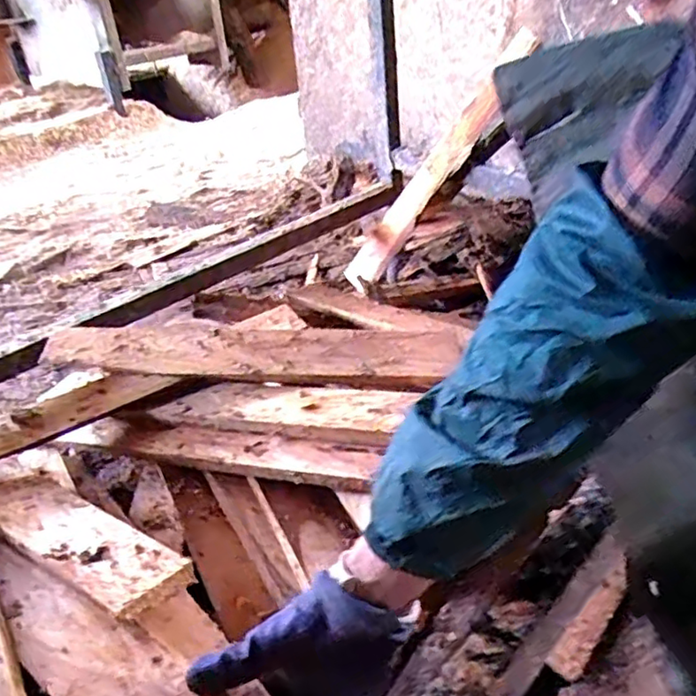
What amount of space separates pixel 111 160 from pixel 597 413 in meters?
2.074

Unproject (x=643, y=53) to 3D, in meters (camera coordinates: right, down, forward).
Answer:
(0.184, -0.183, 0.379)

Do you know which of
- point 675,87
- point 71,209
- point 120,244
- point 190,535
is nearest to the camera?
point 675,87

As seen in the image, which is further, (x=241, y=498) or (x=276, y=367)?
(x=276, y=367)

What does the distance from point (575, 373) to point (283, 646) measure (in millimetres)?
267

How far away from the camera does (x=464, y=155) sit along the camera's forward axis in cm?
97.1

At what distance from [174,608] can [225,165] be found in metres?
1.627

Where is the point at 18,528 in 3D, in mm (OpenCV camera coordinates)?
(-310, 170, 577)

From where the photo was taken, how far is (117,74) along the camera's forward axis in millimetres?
2393

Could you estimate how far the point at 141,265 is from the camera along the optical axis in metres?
1.346

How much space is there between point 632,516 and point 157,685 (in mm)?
359

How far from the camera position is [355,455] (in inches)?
24.56

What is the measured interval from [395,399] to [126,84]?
234.5 centimetres

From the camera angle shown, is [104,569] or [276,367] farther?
[276,367]

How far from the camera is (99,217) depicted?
1619 millimetres

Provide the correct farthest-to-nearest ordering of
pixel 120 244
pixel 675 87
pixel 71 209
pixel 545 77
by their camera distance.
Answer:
pixel 71 209
pixel 120 244
pixel 545 77
pixel 675 87

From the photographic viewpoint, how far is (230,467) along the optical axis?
0.654m

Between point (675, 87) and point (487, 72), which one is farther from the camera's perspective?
point (487, 72)

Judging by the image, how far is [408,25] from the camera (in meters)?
1.295

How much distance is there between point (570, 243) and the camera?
0.314 metres

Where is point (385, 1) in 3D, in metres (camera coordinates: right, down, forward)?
(0.059, -0.550, 0.968)

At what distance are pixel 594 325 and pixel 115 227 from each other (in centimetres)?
149.2

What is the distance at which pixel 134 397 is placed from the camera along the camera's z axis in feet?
2.347
